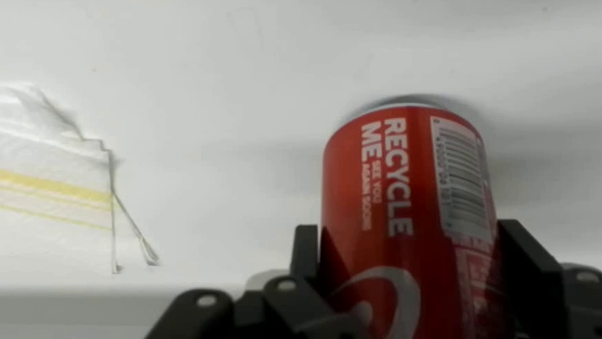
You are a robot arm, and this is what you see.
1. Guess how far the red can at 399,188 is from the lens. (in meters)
0.144 m
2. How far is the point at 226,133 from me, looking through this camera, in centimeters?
19.8 cm
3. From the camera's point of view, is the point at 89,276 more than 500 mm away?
no
